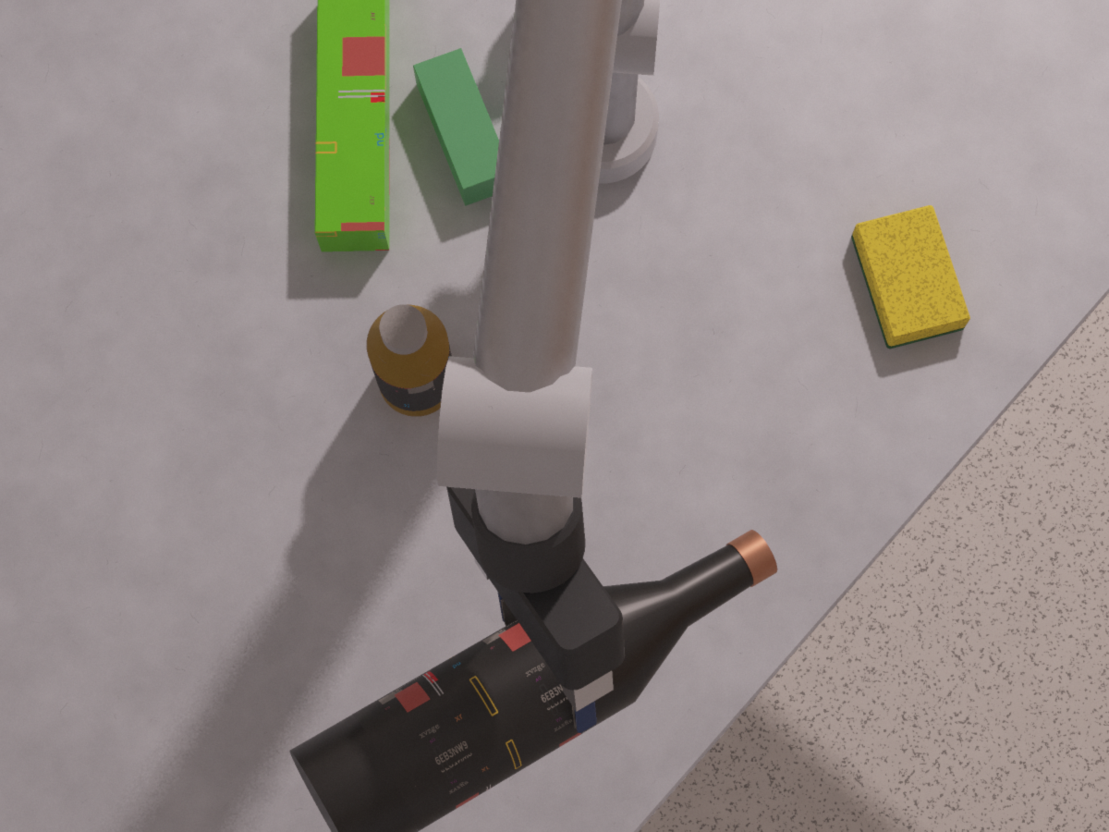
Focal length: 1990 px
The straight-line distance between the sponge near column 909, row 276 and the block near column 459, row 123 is 1.1ft.
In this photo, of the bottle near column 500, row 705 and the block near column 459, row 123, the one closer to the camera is the bottle.
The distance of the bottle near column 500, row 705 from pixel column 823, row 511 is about 1.2ft.
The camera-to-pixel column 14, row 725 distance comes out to 4.4ft.
